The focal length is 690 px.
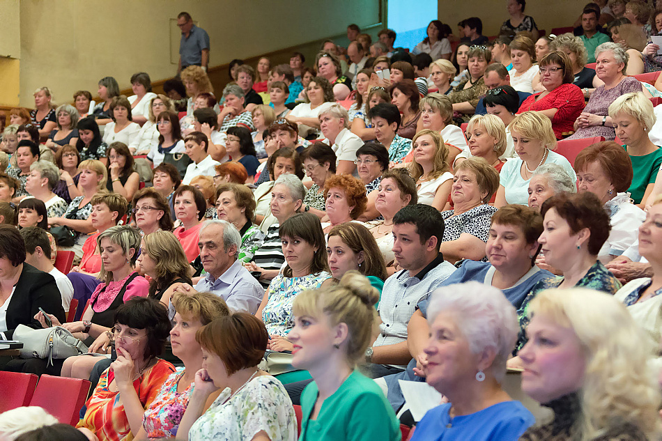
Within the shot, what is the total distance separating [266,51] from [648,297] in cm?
1103

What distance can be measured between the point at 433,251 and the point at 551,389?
148cm

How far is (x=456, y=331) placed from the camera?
1.64 metres

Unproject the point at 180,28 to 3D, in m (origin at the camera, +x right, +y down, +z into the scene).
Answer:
(-2.46, -3.13, 11.27)

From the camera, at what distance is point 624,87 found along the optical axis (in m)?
4.83

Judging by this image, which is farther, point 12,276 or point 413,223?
point 12,276

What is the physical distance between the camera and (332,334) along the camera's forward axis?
76.2 inches

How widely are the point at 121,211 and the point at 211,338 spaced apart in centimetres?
335

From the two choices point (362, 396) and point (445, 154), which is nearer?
point (362, 396)

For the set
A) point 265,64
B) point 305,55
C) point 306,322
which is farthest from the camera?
point 305,55

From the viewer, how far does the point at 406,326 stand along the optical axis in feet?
9.02

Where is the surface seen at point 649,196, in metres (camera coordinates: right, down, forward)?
(1.60, -0.12, 3.48)

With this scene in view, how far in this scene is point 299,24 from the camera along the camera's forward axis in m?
12.6

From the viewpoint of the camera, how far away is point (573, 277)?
85.9 inches

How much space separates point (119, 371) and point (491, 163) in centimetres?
262

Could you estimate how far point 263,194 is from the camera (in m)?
5.25

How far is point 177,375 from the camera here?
269cm

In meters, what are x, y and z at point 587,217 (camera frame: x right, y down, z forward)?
(0.80, -0.01, 2.16)

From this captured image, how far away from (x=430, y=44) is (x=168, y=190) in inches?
210

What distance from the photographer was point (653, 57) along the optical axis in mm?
5883

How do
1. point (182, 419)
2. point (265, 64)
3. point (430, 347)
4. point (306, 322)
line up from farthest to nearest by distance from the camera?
point (265, 64) → point (182, 419) → point (306, 322) → point (430, 347)

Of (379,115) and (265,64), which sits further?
(265,64)

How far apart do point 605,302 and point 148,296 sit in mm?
2844
